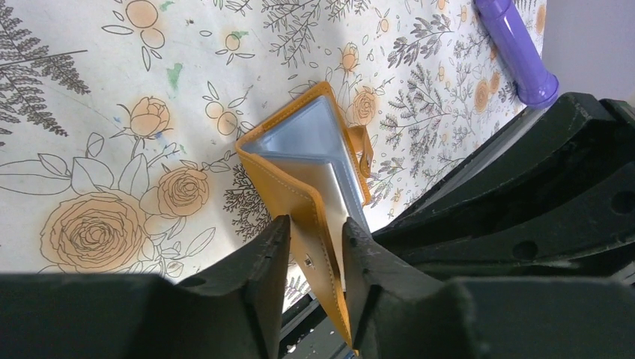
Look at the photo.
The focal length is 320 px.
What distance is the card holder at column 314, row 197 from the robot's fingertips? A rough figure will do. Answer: 0.04m
